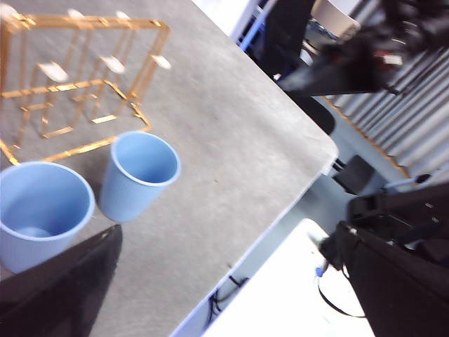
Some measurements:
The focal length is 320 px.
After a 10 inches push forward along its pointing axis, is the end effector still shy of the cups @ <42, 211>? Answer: no
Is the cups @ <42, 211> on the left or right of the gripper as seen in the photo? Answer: left
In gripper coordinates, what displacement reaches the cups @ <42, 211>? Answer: 8.1 inches to the left / 3.7 inches down / 7.7 inches forward
